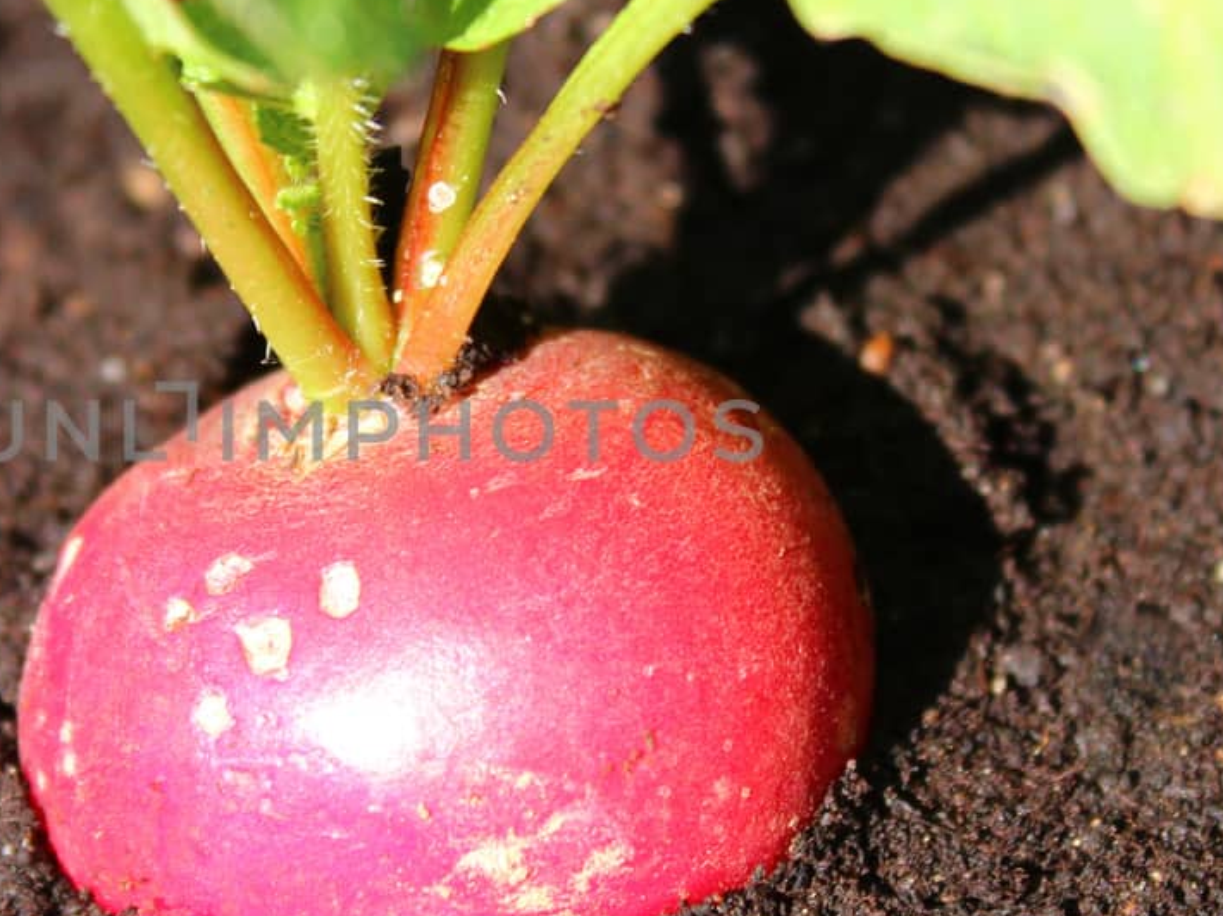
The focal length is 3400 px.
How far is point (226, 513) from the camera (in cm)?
15.8
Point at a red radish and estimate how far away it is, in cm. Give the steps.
Position in the image: (450, 665)
Edges: (28, 756), (855, 582)
Apparent size = √((855 - 28)² + (756 - 582)²) = 845 px
True size ≈ 3.8 cm
Depth = focal length · true size / apparent size = 3400 · 3.8 / 845 = 15.3 cm
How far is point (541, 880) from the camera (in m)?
0.152
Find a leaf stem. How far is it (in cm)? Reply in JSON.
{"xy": [83, 0], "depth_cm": 14.1}
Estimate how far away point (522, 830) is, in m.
0.151
